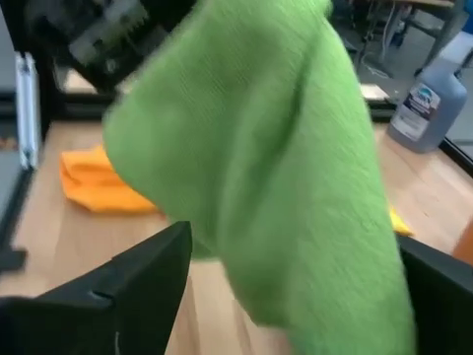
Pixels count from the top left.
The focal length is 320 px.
Question: In the wrist camera image, which vertical direction is the orange towel at pixel x=94, y=186 from the green towel at pixel x=237, y=129? Reply with down or up.
Answer: Down.

Question: For the green towel at pixel x=237, y=129, the stationary target, which direction must the orange towel at pixel x=94, y=186 be moved horizontally in the image?
Answer: Right.

Question: The orange towel at pixel x=94, y=186 stays put while the green towel at pixel x=237, y=129 is moved to it. Is that move closer to the camera or farther from the camera?
Answer: Farther.

